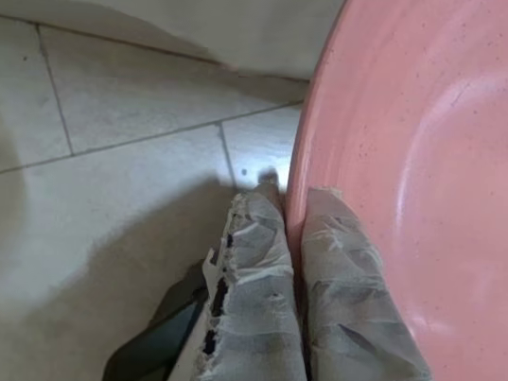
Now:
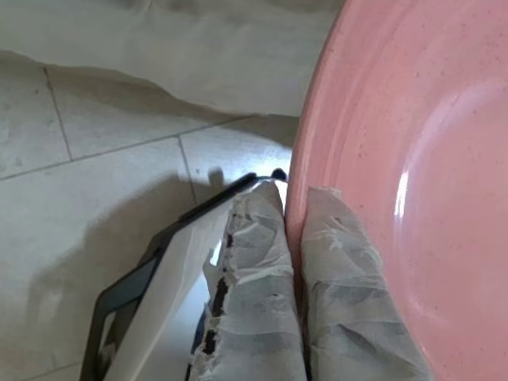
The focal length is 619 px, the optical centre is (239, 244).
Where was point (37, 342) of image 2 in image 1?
out of view
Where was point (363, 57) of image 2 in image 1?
moved
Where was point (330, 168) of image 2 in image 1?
moved
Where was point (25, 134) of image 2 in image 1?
[8, 117]
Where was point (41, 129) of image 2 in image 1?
[30, 111]
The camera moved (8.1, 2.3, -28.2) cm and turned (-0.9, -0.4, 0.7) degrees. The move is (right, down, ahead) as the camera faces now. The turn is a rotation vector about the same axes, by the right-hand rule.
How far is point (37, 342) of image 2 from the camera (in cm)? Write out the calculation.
Same point in image 1: out of view, so can't triangulate
Estimated depth ≈ 104.5 cm
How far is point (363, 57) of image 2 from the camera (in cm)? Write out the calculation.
Same point in image 1: it moved, so can't triangulate
Estimated depth ≈ 13.6 cm
